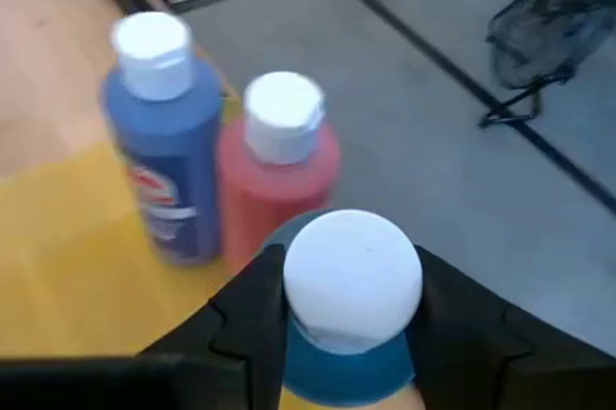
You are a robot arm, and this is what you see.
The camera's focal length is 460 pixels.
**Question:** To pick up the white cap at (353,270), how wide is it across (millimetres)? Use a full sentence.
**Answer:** The white cap at (353,270) is roughly 27 millimetres across.

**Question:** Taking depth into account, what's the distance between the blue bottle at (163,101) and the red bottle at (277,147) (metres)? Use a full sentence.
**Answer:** Between the blue bottle at (163,101) and the red bottle at (277,147), the distance is 0.054 metres.

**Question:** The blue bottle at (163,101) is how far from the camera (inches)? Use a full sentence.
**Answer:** From the viewpoint of this photo, the blue bottle at (163,101) is 7.1 inches away.

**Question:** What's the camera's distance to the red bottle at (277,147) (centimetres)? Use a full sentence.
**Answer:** In camera coordinates, the red bottle at (277,147) has a depth of 16.2 centimetres.

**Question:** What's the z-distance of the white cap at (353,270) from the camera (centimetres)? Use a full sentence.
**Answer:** In this image, the depth of the white cap at (353,270) is roughly 8.8 centimetres.

